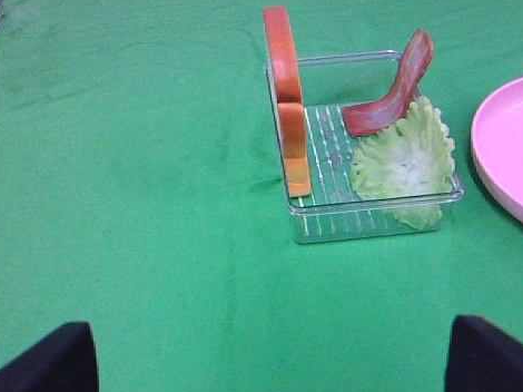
Operator: Which is nearer the gripper: the bread slice, or the lettuce leaf?
Robot: The bread slice
Operator: Give the along-axis distance from the fingertip plane to the bacon strip. [centimeters]
Robot: About 42.9 cm
Operator: left shift needed to align gripper with the bacon strip? Reply YES or NO.
Robot: NO
